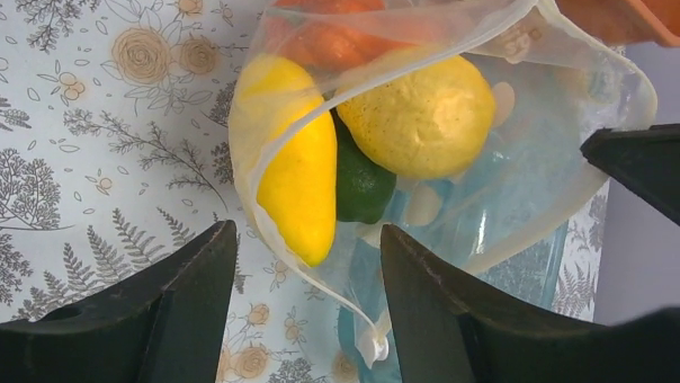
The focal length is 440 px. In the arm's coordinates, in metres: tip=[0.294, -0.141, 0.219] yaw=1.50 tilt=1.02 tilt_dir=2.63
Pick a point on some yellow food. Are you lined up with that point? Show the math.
Yellow food: pixel (421, 125)
Where the gripper would land if lowered straight down: (147, 206)
Error right in the image ≈ 0.089 m
Error up in the image ≈ 0.047 m
Image right, in the arm's axes = (cos(yaw), sin(yaw)) = (cos(1.50), sin(1.50)) = (0.071, 0.997)
Image up, in the arm's axes = (-sin(yaw), cos(yaw)) = (-0.997, 0.071)
Move = error right × image right + error up × image up = 0.089 × (0.071, 0.997) + 0.047 × (-0.997, 0.071) = (-0.041, 0.092) m
Target = tip + move = (0.294, -0.141) + (-0.041, 0.092) = (0.253, -0.049) m
Length of the move = √((-0.041)² + 0.092²) = 0.101 m
Lined up (within 0.02 m)? 0.101 ≥ 0.02, so no
